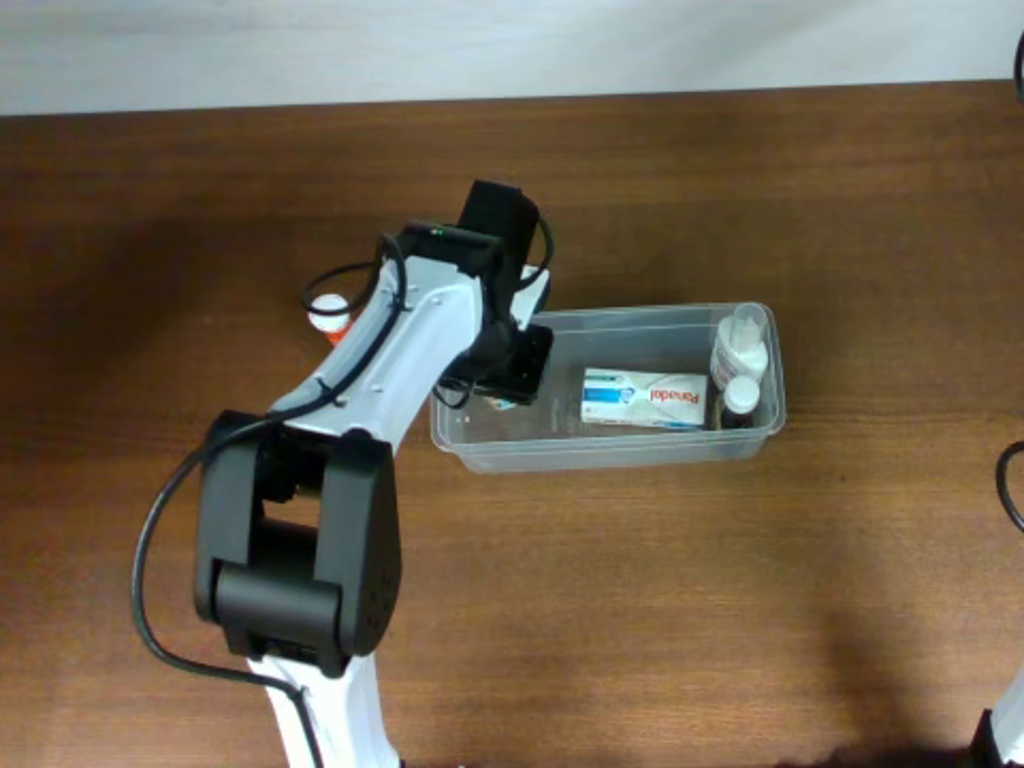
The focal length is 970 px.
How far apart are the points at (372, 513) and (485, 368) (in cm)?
31.8
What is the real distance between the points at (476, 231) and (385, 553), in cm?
24.9
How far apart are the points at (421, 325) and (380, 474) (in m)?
0.127
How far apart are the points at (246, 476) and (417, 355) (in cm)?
12.3
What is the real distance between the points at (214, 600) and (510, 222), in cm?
36.2
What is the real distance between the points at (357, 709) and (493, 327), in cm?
28.6
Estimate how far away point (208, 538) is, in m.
0.500
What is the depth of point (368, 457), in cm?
48.7
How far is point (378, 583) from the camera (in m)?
0.517
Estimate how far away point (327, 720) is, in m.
0.571
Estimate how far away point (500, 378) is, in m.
0.822
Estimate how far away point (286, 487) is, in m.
0.534
